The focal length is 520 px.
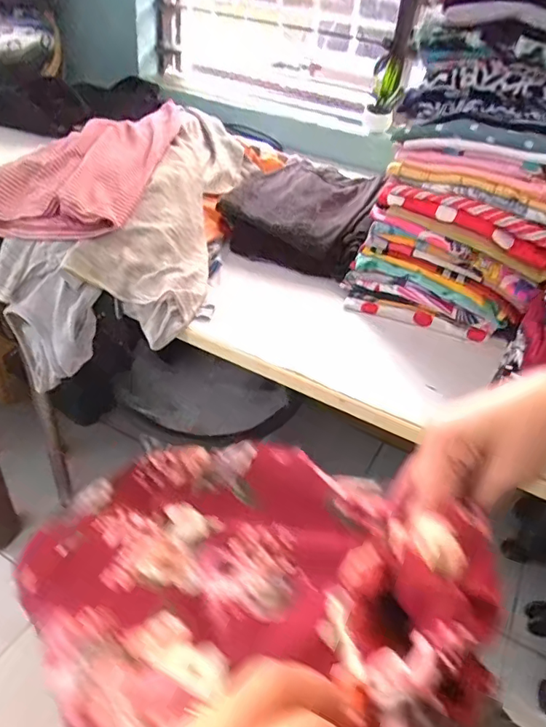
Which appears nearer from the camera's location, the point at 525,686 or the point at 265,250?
the point at 265,250

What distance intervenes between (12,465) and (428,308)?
0.95 m

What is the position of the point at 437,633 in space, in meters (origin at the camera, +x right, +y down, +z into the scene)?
(0.069, 0.114, 0.218)

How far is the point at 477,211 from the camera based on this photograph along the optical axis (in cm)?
53.2

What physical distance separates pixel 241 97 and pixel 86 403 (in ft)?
2.78

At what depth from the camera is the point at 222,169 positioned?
0.79 m

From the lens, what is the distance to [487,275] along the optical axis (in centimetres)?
55.5

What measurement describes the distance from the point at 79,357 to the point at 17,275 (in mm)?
117

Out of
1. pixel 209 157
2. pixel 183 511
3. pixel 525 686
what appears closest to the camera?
pixel 183 511

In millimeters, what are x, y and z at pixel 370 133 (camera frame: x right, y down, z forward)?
(193, -457, 1029)

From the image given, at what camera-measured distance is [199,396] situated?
111.8cm

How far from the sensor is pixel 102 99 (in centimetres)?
109.8

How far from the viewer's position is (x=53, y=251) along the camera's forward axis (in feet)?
1.91

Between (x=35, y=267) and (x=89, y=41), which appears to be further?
(x=89, y=41)

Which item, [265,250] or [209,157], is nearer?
[265,250]

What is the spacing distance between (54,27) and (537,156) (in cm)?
117.8

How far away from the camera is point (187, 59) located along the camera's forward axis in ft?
4.24

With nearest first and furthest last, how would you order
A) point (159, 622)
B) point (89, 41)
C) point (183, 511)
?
1. point (159, 622)
2. point (183, 511)
3. point (89, 41)

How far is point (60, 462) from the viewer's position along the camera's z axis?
3.558 ft

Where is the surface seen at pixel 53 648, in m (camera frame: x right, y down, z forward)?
(-0.162, 0.211, 0.383)

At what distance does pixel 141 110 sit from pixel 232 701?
1155 mm

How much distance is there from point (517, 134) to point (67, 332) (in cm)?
49.8

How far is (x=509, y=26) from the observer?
1.494 ft
